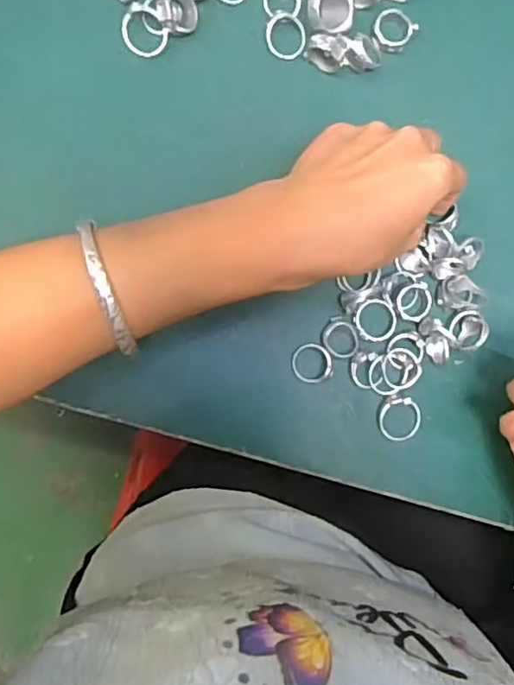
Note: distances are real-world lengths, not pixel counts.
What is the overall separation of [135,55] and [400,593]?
343 mm

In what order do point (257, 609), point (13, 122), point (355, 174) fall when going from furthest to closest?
point (13, 122) → point (355, 174) → point (257, 609)

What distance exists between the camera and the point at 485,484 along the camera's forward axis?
36.8cm

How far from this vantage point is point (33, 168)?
14.00 inches

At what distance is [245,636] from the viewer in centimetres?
23.4

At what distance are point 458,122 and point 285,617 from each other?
0.29m

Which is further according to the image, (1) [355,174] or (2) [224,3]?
(2) [224,3]

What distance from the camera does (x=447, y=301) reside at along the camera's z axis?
1.186 ft

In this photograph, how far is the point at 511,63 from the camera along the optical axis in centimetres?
37.5

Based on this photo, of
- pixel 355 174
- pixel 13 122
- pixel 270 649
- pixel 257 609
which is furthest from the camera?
pixel 13 122

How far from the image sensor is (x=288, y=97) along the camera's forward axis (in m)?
0.37

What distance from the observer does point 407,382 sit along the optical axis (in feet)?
1.16

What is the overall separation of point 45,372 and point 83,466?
2.789 feet

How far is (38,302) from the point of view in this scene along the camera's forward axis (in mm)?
268

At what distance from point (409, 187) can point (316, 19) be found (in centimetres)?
12.9

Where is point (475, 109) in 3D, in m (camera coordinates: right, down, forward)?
(0.132, -0.140, 0.373)

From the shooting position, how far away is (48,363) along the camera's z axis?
0.27 m

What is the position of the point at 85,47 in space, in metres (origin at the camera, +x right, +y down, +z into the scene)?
(-0.091, -0.160, 0.357)

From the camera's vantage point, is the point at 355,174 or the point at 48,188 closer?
the point at 355,174

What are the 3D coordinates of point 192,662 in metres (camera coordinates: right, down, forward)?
(-0.022, 0.112, 0.218)

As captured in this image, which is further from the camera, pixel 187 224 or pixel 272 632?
pixel 187 224

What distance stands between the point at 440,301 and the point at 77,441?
839 mm

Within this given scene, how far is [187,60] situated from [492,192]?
7.65 inches
